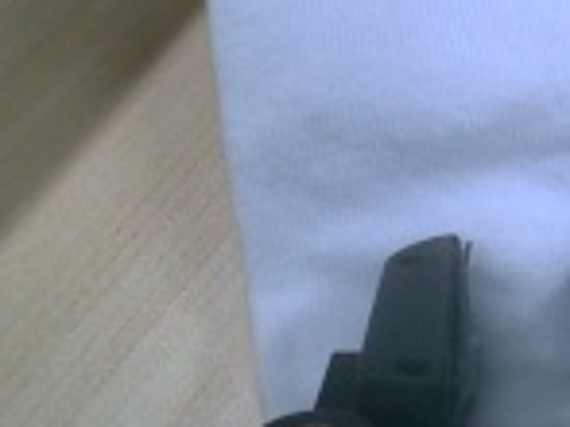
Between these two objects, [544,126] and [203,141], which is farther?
[203,141]

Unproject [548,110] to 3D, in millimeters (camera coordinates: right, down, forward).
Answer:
(35, -14, 109)

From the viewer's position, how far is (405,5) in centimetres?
11.0

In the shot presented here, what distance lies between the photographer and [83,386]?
12.4 centimetres

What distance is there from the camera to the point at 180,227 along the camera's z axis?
13.4cm

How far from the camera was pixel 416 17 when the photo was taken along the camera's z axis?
109 millimetres

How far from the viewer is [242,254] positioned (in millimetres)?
115

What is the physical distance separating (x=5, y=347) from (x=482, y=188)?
71 millimetres

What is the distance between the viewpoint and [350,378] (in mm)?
79

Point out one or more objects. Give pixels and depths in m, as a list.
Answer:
- sock [513, 25]: 0.113 m

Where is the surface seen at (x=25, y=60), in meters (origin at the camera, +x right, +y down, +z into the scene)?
(-0.041, -0.025, 0.151)

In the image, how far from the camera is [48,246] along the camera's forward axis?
0.135 metres

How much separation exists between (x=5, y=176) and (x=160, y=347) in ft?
0.126

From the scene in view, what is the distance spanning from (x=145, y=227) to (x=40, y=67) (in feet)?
0.116

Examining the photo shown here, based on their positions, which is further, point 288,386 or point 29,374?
point 29,374

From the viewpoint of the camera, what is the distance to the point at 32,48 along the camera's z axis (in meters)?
0.152

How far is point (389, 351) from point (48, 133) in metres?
0.086
